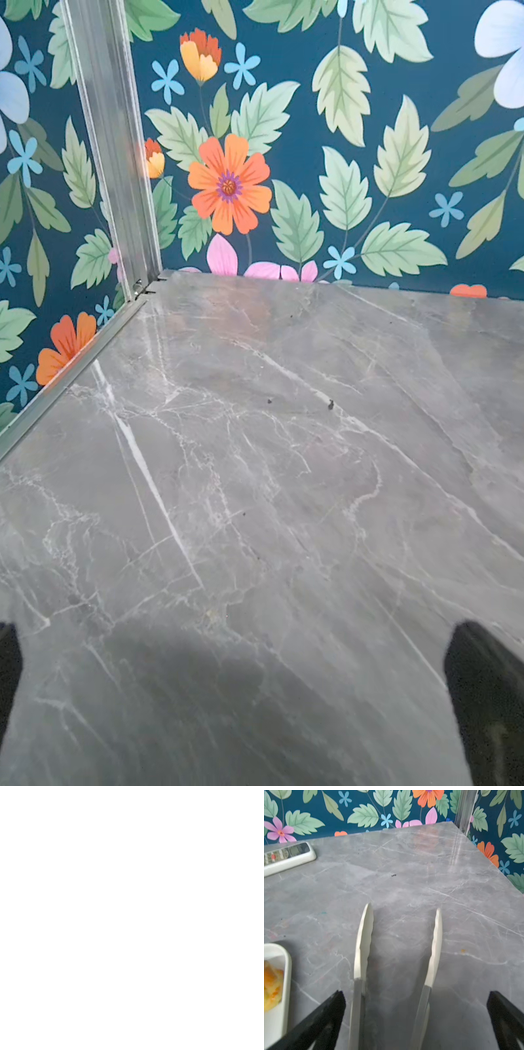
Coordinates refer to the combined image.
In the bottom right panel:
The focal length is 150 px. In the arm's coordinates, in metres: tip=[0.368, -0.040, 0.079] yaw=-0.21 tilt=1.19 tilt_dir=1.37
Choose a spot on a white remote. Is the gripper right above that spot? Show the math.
White remote: pixel (272, 862)
Going straight down, the gripper lands at: (415, 1016)
Offset right in the picture: about -0.253 m
Offset up in the picture: about 0.215 m
Picture right, in the arm's axes = (cos(yaw), sin(yaw)) = (cos(-0.21), sin(-0.21)) = (0.978, -0.208)
Picture up, in the arm's axes = (-sin(yaw), cos(yaw)) = (0.208, 0.978)
Move = offset right * picture right + offset up * picture up = -0.253 * (0.978, -0.208) + 0.215 * (0.208, 0.978) = (-0.203, 0.263) m
Goal = tip + move = (0.368, -0.040) + (-0.203, 0.263) = (0.165, 0.223) m
Distance to move = sqrt((-0.203)^2 + 0.263^2) = 0.332 m
Lined up (within 0.02 m)? 0.332 >= 0.02, so no
